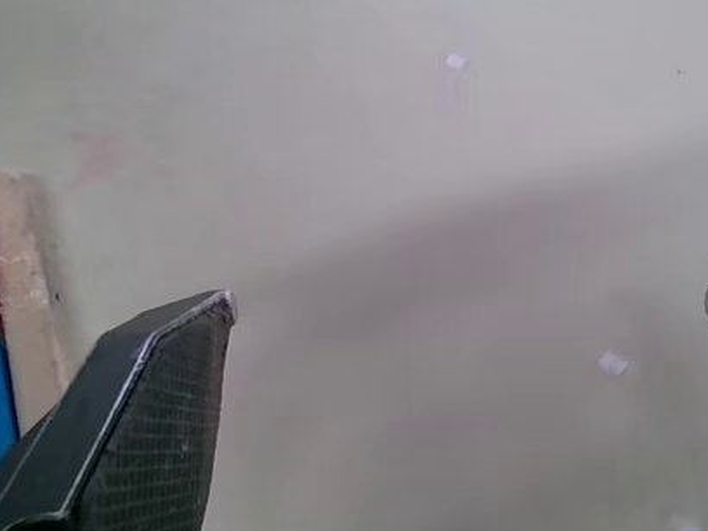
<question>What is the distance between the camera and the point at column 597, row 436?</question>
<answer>12.6 cm</answer>
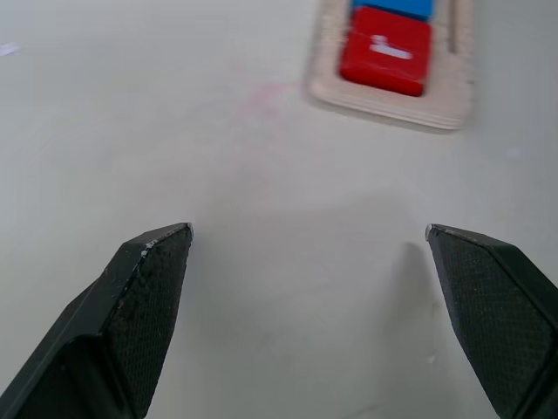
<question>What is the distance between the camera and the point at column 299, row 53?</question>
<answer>13.1 cm</answer>
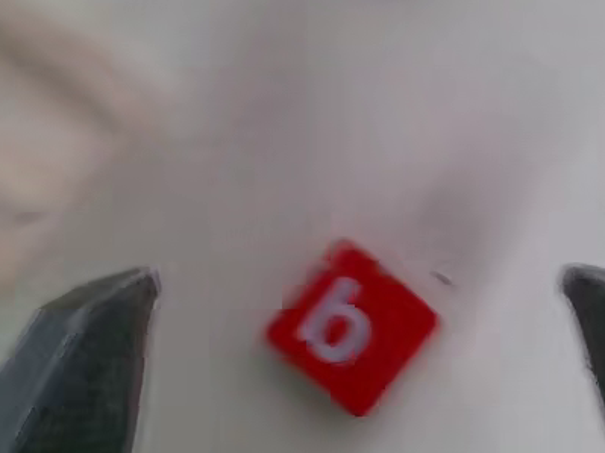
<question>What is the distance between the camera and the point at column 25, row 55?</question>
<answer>14.9 cm</answer>
